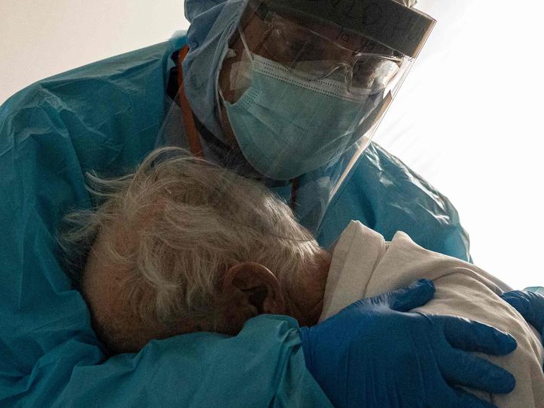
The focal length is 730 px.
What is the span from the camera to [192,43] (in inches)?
47.5

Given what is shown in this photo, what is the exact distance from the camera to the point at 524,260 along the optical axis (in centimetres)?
299

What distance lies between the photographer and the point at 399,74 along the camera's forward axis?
4.03 ft

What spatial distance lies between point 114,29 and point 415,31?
1053mm

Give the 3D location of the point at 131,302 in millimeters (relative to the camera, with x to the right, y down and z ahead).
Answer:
(-177, 124, 922)

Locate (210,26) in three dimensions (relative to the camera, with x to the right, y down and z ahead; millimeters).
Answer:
(-98, -286, 1177)

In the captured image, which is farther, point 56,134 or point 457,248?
point 457,248

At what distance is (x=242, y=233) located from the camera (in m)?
0.95

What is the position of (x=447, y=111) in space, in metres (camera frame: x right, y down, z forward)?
(0.65, -0.34, 2.73)

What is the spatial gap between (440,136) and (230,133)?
1.67 meters

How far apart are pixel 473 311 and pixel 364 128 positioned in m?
0.44

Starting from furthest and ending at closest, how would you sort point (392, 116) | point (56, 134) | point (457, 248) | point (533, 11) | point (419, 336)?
point (533, 11) > point (392, 116) > point (457, 248) > point (56, 134) > point (419, 336)

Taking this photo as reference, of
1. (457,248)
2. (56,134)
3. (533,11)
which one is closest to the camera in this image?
(56,134)

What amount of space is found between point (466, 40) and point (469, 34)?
3cm

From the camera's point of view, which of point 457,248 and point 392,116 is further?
point 392,116

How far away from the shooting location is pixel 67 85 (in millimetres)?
1157

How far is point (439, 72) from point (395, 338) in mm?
1989

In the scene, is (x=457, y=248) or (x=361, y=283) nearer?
(x=361, y=283)

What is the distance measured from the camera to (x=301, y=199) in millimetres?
1211

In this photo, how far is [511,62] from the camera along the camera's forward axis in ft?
9.71

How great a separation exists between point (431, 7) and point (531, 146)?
79 centimetres

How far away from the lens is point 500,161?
292cm

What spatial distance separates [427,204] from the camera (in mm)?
1390
